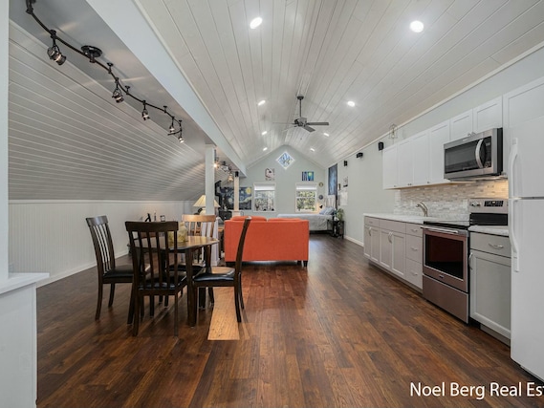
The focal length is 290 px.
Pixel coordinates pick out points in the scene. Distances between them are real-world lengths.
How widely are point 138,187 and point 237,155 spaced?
130 inches

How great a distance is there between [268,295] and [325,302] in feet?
2.25

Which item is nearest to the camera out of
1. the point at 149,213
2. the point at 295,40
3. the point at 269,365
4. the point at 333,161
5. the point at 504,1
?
the point at 269,365

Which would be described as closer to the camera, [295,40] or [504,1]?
[504,1]

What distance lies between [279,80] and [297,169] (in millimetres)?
7191

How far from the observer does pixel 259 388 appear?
5.68ft

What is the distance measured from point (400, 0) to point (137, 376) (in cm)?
382

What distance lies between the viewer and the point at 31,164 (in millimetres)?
3120

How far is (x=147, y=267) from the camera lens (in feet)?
10.6

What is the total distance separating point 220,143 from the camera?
217 inches

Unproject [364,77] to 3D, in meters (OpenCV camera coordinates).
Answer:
(1.40, -1.90, 4.34)

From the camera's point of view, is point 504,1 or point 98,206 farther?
point 98,206

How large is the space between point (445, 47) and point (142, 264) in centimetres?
371

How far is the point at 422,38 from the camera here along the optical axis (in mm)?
3109

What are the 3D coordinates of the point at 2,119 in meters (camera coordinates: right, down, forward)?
(-1.01, -0.31, 1.11)

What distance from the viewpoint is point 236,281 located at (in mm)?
2696

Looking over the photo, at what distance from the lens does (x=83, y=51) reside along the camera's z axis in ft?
6.85

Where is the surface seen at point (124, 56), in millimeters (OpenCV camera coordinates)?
(-1087, -1088, 2173)

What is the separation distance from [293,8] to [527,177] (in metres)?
2.64

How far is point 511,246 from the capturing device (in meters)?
1.92

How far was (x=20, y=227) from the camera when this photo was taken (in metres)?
3.52

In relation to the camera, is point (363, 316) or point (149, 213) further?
point (149, 213)

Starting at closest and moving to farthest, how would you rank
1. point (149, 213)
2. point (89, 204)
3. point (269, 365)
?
point (269, 365), point (89, 204), point (149, 213)
